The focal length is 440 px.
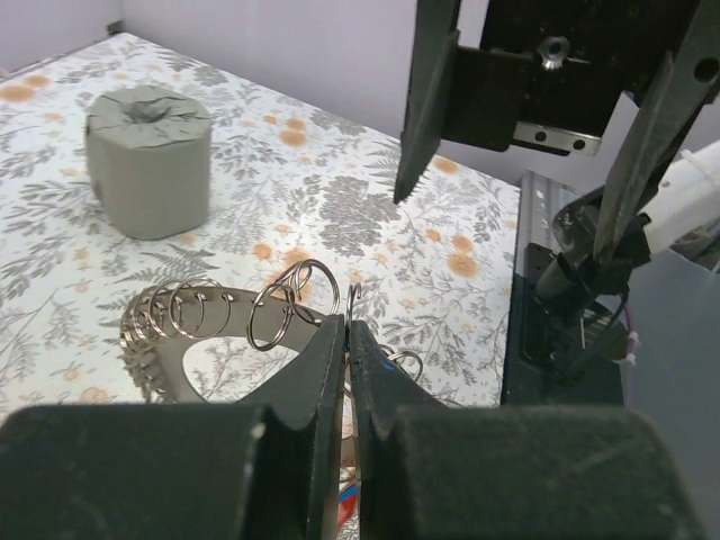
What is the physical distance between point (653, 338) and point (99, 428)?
0.64 meters

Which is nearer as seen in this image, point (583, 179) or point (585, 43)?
point (585, 43)

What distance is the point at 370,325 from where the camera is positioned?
0.45 meters

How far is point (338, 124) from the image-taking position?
696 millimetres

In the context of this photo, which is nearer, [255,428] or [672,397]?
[255,428]

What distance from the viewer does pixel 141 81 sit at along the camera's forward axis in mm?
644

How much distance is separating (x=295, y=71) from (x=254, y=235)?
1.231 feet

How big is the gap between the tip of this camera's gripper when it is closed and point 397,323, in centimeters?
31.2

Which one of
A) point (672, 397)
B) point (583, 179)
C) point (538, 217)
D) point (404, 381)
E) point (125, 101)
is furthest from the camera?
point (583, 179)

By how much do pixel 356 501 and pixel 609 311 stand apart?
15.48 inches

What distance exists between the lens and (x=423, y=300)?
0.48 m

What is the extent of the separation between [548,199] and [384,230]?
312 mm

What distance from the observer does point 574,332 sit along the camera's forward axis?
0.50 m

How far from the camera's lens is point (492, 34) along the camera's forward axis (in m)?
0.22

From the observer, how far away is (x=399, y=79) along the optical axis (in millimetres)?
683

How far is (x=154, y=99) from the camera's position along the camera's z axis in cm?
41.4

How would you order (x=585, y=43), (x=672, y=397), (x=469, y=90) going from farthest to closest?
(x=672, y=397) > (x=469, y=90) > (x=585, y=43)

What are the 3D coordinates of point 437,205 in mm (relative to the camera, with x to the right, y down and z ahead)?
(119, -95, 612)

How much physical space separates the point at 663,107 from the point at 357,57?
59.0cm

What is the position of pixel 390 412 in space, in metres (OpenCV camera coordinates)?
(0.006, 0.023, 0.072)

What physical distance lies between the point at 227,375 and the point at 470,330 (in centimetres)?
25.4

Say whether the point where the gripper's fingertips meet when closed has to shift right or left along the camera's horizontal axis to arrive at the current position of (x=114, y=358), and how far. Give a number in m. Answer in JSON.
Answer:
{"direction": "left", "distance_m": 0.194}

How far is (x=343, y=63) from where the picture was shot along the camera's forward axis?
693 millimetres

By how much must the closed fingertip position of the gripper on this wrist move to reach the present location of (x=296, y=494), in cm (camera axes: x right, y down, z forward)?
(-0.5, 0.7, -10.0)

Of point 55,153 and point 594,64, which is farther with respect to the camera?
point 55,153

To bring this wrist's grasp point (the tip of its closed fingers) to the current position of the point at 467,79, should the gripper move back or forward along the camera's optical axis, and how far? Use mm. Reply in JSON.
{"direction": "forward", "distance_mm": 79}

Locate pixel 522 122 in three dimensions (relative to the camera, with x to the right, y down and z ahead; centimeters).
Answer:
(9.3, -8.2, 23.8)
